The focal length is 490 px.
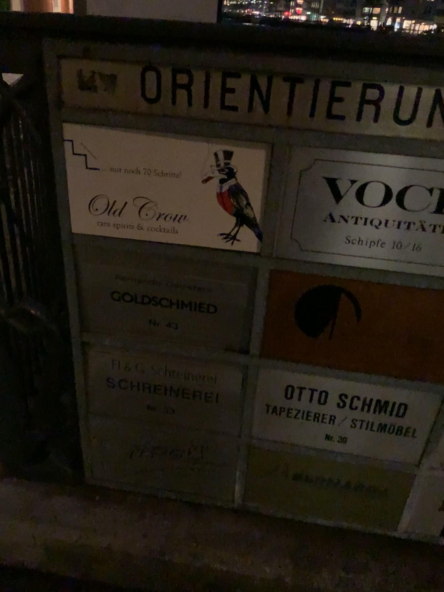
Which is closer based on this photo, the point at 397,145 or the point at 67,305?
the point at 397,145

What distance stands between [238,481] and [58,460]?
1.62 feet

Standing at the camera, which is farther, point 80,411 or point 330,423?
point 80,411

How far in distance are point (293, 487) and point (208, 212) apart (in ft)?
2.06

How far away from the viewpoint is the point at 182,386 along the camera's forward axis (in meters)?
0.97

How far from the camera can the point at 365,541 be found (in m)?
1.11

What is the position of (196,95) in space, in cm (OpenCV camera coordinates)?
(-4, -28, 70)

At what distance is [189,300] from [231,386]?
196 millimetres

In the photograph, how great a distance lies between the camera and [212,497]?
1116 mm

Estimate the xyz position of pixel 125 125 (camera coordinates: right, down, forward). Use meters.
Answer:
(-0.15, -0.25, 0.74)

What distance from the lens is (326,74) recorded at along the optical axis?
0.66 m

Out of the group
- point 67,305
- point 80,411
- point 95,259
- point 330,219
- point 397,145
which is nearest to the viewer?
point 397,145

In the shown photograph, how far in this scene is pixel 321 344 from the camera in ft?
2.83

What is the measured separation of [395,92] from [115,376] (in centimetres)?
71

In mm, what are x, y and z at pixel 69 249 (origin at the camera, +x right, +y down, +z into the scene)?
(-265, -70, 855)

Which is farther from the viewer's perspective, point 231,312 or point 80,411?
point 80,411

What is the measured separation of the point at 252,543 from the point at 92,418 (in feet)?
1.49

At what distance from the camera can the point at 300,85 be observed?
676mm

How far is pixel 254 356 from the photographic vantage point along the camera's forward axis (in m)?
0.90

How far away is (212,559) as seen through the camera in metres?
1.07

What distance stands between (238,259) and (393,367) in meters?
0.34

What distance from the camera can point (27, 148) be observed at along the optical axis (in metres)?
1.38

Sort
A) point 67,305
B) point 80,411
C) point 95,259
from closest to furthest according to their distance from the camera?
point 95,259, point 67,305, point 80,411
